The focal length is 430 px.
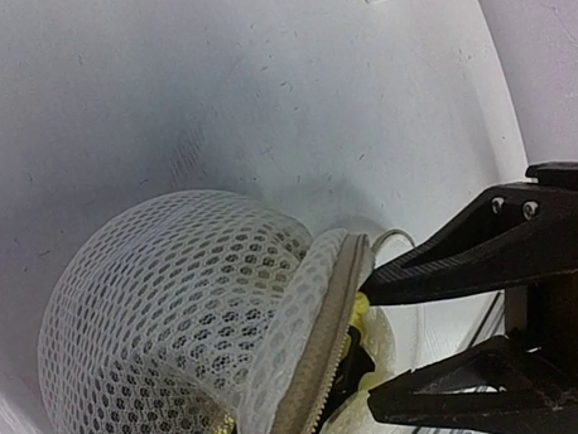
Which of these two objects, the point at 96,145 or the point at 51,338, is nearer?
the point at 51,338

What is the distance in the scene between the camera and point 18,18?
0.17m

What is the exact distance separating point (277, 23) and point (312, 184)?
115 millimetres

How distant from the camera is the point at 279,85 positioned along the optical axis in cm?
27.5

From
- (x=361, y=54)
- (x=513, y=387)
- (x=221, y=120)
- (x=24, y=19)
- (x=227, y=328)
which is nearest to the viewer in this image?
(x=227, y=328)

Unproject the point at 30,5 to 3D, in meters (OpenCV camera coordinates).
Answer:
(-0.128, -0.104, 0.169)

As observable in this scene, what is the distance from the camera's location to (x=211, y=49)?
0.790 ft

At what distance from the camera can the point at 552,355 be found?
0.470ft

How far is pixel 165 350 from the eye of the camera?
11.7 cm

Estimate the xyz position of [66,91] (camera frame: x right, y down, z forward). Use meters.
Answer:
(-0.107, -0.060, 0.183)

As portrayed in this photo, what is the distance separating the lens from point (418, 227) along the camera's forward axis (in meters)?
0.38

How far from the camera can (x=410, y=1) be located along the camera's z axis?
1.343 feet

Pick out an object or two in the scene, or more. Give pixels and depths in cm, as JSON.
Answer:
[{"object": "laundry bag", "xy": [160, 323], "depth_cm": 12.3}]

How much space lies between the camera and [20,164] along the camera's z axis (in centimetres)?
16.8

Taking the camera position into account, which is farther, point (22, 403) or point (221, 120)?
point (221, 120)

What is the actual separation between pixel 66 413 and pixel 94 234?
0.283 ft

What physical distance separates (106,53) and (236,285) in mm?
148

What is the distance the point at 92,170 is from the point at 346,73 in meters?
0.21
